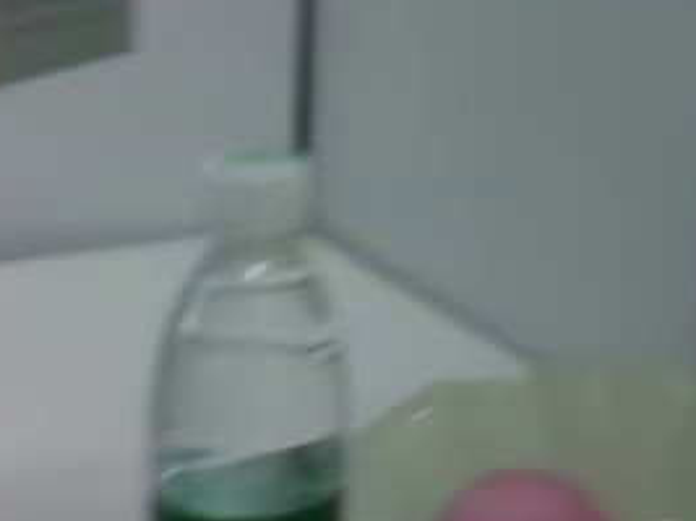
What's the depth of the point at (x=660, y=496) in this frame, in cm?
62.5 centimeters.
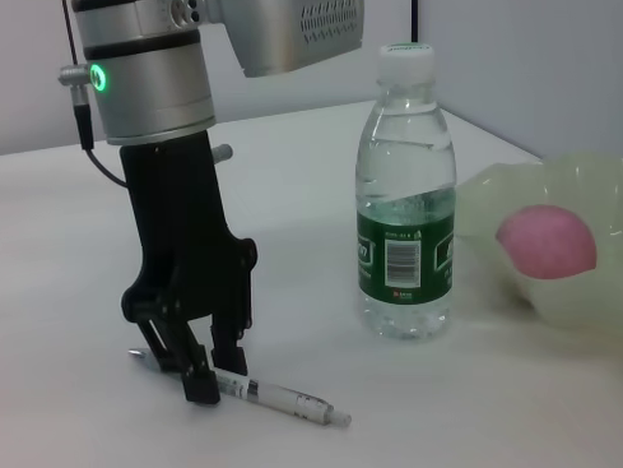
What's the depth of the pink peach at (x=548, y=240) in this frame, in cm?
49.3 centimeters.
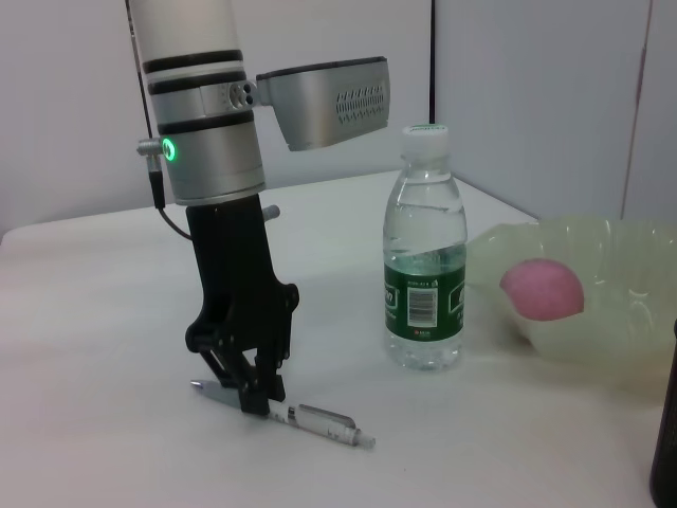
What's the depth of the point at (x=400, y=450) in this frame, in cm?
40.8 centimeters.
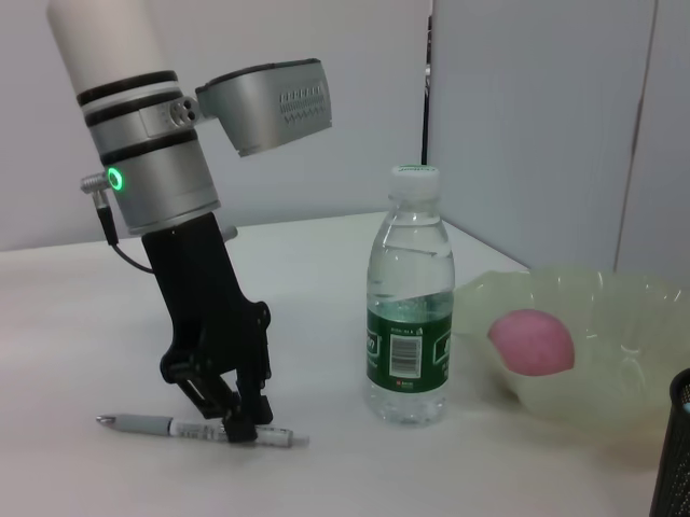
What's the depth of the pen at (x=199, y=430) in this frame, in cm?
44.8 centimeters.
